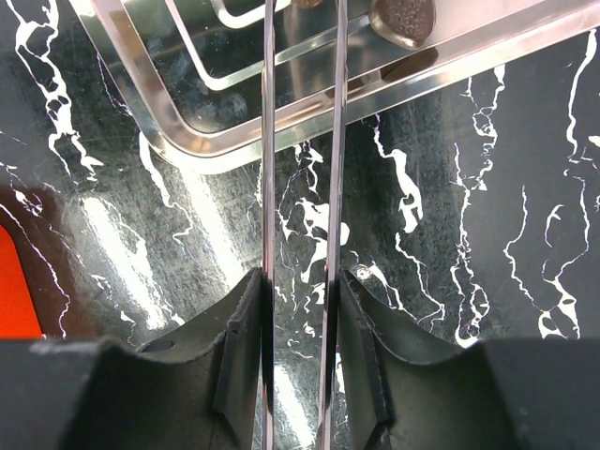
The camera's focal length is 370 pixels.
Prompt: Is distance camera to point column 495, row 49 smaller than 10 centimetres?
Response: No

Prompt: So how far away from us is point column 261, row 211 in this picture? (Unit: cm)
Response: 22.6 centimetres

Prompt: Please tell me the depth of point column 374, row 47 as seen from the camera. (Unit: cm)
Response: 18.4 centimetres

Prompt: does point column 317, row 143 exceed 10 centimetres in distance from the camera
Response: Yes

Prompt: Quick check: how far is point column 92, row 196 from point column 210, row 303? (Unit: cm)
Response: 10.3 centimetres

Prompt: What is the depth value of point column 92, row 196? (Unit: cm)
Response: 22.9 centimetres

